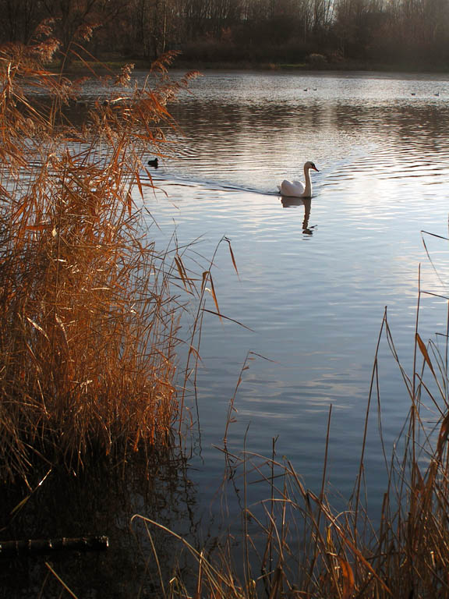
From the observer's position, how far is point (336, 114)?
81.7 ft

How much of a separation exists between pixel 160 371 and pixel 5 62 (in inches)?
71.0

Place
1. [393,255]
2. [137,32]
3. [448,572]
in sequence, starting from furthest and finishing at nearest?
[137,32] > [393,255] > [448,572]

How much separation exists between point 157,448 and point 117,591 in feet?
3.56

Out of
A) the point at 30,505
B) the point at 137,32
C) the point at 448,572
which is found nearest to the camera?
the point at 448,572

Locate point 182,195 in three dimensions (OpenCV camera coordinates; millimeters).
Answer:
(-706, -1729, 11547)

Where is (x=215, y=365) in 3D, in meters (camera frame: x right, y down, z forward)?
(-0.06, 0.47, 4.91)

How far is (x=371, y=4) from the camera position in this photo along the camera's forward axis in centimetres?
7281

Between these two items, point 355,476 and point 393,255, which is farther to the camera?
point 393,255

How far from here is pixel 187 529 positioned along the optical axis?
10.1ft

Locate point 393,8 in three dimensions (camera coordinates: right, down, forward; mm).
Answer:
(17504, -30116, 72062)

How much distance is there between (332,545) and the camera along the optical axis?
2084 mm

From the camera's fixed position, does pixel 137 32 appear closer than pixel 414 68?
Yes

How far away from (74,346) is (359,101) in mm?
28390

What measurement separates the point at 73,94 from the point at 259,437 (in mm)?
2201

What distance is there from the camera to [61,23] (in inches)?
1486

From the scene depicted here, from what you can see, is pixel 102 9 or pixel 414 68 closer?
pixel 102 9

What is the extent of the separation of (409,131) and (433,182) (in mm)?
8540

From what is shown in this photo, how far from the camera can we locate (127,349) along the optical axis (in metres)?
3.59

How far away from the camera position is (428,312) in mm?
6098

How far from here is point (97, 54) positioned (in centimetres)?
4241

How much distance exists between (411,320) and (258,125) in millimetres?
16455

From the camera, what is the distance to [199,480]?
3.50 m
